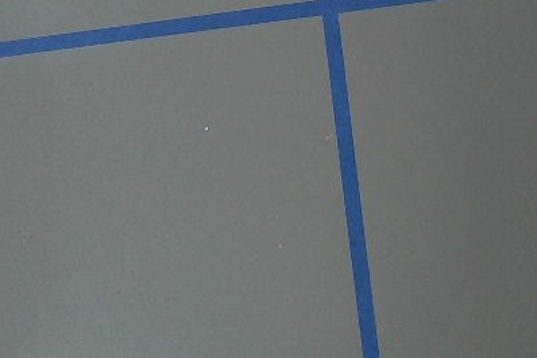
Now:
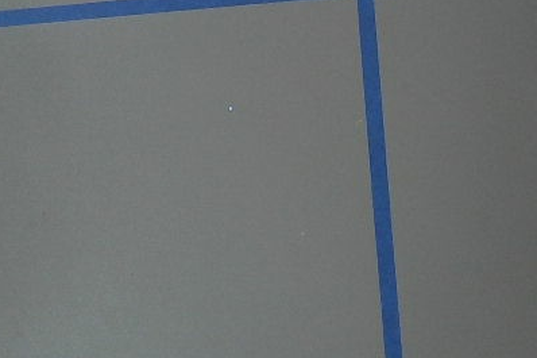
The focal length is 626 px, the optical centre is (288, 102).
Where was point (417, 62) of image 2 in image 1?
[382, 77]
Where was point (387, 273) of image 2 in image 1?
[363, 280]
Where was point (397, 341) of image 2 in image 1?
[374, 344]
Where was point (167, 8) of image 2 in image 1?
[143, 35]
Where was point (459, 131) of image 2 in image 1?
[425, 141]
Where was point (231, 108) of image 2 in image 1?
[207, 128]
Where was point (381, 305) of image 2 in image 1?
[358, 311]
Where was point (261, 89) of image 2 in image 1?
[234, 109]
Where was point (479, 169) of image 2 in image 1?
[446, 177]
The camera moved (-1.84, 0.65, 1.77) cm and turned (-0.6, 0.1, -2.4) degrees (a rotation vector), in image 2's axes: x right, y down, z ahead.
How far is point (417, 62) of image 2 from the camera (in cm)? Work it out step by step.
In image 1: (382, 77)
Lens distortion: small
Without the rotation = (382, 77) rotated by (0.6, -0.1, 2.4) degrees = (382, 74)
Disparity in x = 382 - 417 = -35 px
Pixels from centre = 382 - 288 = 94 px
Depth = (focal length · move right - pixels from centre · move ahead) / disparity = (626 · (-1.84) - 94 · 1.77) / (-35) = (-1151.84 - 166.38) / (-35) = -1318.22 / (-35) = 37.7 cm
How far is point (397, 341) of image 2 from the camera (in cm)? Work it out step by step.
In image 1: (374, 344)
Lens distortion: small
Without the rotation = (374, 344) rotated by (0.6, -0.1, 2.4) degrees = (363, 340)
Disparity in x = 363 - 397 = -34 px
Pixels from centre = 363 - 288 = 75 px
Depth = (focal length · move right - pixels from centre · move ahead) / disparity = (626 · (-1.84) - 75 · 1.77) / (-34) = (-1151.84 - 132.75) / (-34) = -1284.59 / (-34) = 37.8 cm
